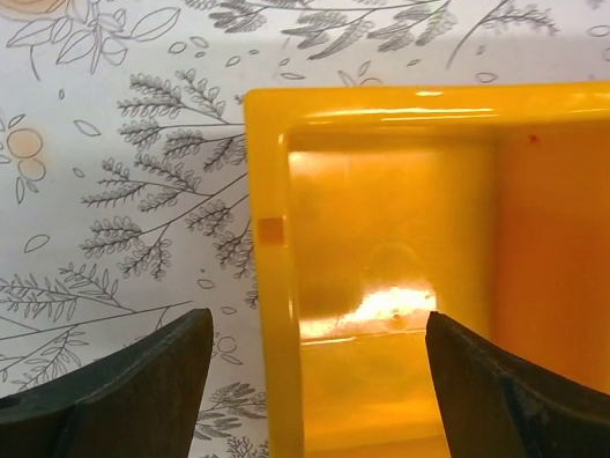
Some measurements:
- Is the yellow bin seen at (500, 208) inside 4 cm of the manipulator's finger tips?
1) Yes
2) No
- 2)
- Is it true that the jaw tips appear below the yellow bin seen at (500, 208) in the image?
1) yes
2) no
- 1)
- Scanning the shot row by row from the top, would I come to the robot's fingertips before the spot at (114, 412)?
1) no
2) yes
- 2)
